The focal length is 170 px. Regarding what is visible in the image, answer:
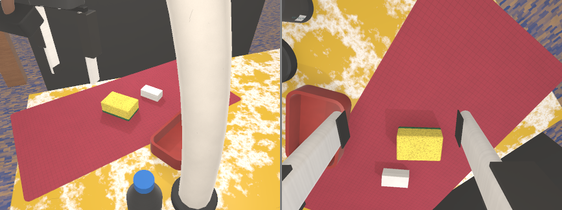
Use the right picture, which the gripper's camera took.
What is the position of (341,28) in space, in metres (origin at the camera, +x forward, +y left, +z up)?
(0.298, 0.138, 0.132)

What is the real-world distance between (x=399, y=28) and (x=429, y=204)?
0.445 metres

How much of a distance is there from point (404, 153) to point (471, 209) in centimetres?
58.0

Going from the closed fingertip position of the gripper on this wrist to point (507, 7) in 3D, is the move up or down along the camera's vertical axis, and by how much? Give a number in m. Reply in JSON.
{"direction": "up", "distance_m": 0.547}

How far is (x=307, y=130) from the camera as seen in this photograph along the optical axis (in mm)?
367

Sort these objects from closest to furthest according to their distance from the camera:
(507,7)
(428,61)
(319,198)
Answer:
(428,61) < (319,198) < (507,7)

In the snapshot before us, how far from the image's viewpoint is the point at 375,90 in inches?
13.45

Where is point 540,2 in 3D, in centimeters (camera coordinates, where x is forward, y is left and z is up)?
(93.9, -64.7, 56.1)

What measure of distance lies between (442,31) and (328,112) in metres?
0.276

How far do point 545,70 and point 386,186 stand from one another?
0.447 meters

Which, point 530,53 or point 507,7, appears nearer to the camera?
point 530,53

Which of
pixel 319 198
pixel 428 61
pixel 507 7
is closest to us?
pixel 428 61

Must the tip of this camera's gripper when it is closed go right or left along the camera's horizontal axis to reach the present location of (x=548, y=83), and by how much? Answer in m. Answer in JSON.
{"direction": "right", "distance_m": 0.270}

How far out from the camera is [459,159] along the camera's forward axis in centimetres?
41.4

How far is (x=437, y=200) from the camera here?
0.466 metres

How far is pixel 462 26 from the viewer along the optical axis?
0.301 meters

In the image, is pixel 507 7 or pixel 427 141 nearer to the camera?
pixel 427 141

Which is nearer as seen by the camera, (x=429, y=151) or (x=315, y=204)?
(x=429, y=151)

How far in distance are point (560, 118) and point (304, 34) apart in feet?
1.769

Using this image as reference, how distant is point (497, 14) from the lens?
0.296 meters

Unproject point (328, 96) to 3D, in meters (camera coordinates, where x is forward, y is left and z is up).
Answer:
(0.312, 0.171, 0.015)

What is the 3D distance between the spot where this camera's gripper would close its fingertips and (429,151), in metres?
0.246

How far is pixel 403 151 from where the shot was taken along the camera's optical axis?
35.3cm

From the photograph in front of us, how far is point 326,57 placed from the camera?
31.5 centimetres

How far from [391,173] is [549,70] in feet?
1.309

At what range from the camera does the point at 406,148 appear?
350 millimetres

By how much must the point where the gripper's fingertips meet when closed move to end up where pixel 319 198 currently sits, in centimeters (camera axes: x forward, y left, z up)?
(32.5, 25.5, -23.2)
